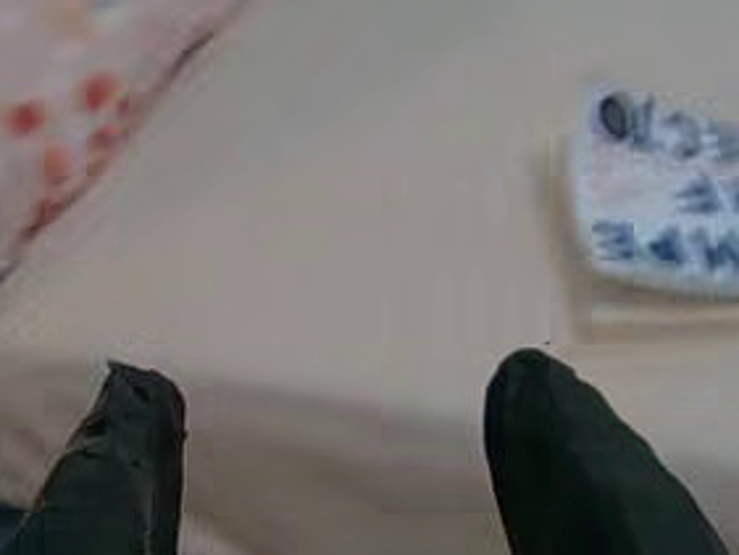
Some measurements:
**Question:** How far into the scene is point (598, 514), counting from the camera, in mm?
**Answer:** Approx. 82 millimeters.

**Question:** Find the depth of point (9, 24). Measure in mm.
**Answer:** Approx. 841 millimeters.

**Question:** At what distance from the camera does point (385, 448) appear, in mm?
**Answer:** Approx. 672 millimeters.

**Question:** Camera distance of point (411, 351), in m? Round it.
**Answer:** Approx. 0.70 meters.

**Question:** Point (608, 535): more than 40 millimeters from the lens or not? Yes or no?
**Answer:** Yes.

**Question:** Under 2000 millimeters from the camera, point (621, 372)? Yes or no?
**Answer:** Yes.

